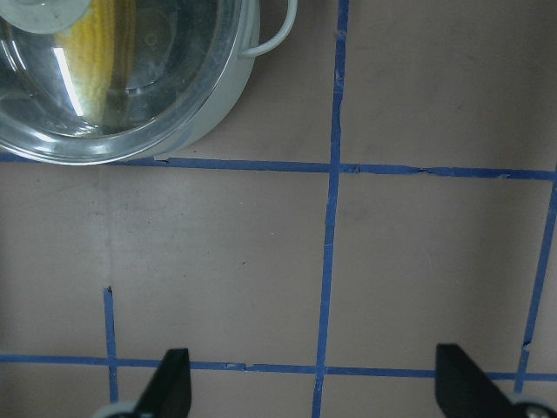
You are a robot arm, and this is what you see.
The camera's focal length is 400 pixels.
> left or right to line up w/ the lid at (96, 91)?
Left.
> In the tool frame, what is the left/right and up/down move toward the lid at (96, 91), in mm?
Left: 163 mm, up: 135 mm.
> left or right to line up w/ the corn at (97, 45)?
Left.
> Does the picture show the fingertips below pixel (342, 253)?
Yes.
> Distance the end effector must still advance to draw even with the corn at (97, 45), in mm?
176 mm.
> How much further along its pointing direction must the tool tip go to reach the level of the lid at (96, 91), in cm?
18.7 cm.
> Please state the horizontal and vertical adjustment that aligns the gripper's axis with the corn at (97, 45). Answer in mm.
Left: 156 mm, up: 167 mm.
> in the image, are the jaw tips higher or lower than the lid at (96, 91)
Lower.
